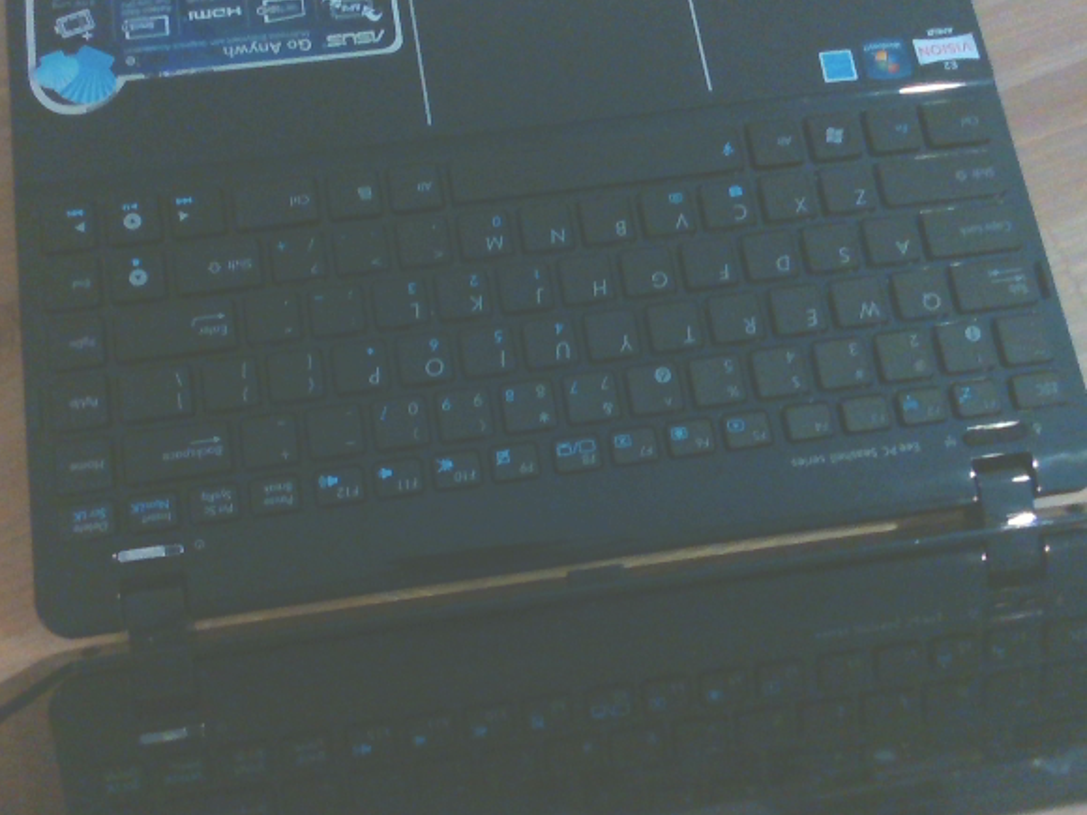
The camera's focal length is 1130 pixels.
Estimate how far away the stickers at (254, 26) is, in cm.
33.3
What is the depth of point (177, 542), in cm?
30.4
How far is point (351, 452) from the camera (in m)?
0.31
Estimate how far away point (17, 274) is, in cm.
33.8
